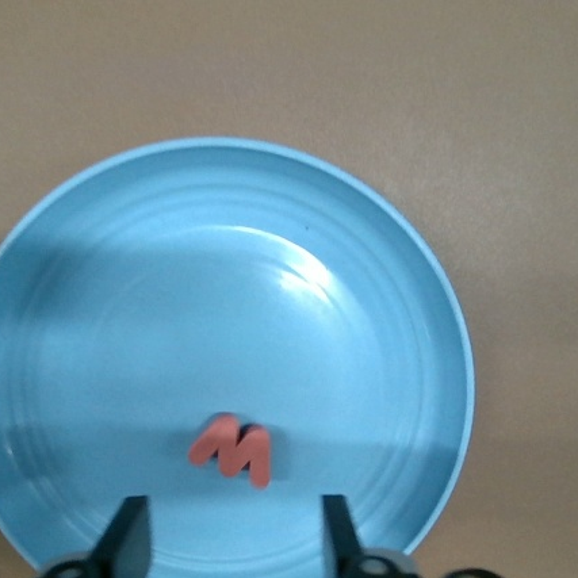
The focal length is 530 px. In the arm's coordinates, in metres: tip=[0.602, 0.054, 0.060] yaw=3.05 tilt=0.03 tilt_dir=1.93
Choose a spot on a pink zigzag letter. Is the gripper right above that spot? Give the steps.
Pink zigzag letter: at (219, 440)
Where the gripper would land: (240, 453)
Error right in the picture ≈ -0.009 m
Error up in the picture ≈ 0.005 m
Picture right, in the arm's axes = (cos(yaw), sin(yaw)) = (cos(3.05), sin(3.05)) = (-0.996, 0.091)
Picture up, in the arm's axes = (-sin(yaw), cos(yaw)) = (-0.091, -0.996)
Move = error right × picture right + error up × picture up = -0.009 × (-0.996, 0.091) + 0.005 × (-0.091, -0.996) = (0.009, -0.006) m
Target = tip + move = (0.602, 0.054) + (0.009, -0.006) = (0.611, 0.048) m
Distance to move = √(0.009² + (-0.006)²) = 0.011 m
Lined up (within 0.02 m)? 0.011 < 0.02, so yes
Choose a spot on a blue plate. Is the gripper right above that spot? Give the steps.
Blue plate: at (199, 278)
Where the gripper would land: (240, 453)
Error right in the picture ≈ -0.015 m
Error up in the picture ≈ 0.072 m
Picture right, in the arm's axes = (cos(yaw), sin(yaw)) = (cos(3.05), sin(3.05)) = (-0.996, 0.091)
Picture up, in the arm's axes = (-sin(yaw), cos(yaw)) = (-0.091, -0.996)
Move = error right × picture right + error up × picture up = -0.015 × (-0.996, 0.091) + 0.072 × (-0.091, -0.996) = (0.008, -0.073) m
Target = tip + move = (0.602, 0.054) + (0.008, -0.073) = (0.610, -0.019) m
Distance to move = √(0.008² + (-0.073)²) = 0.073 m
Lined up (within 0.02 m)? 0.073 ≥ 0.02, so no
